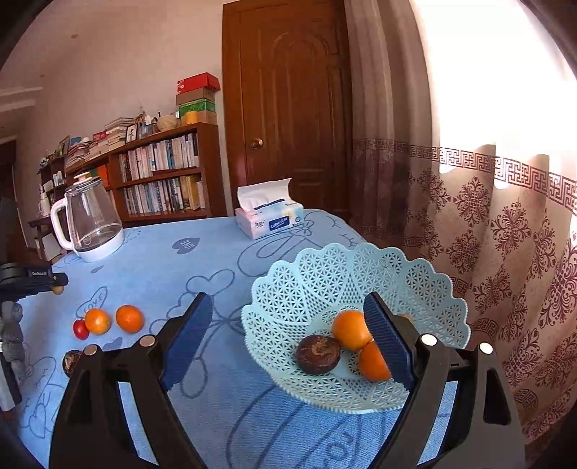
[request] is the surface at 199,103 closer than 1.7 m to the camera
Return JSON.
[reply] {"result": true}
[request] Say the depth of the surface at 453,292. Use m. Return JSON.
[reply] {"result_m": 0.564}
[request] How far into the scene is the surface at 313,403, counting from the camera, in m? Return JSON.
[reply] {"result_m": 0.105}
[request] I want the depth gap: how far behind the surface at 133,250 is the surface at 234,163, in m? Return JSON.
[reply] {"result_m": 0.939}
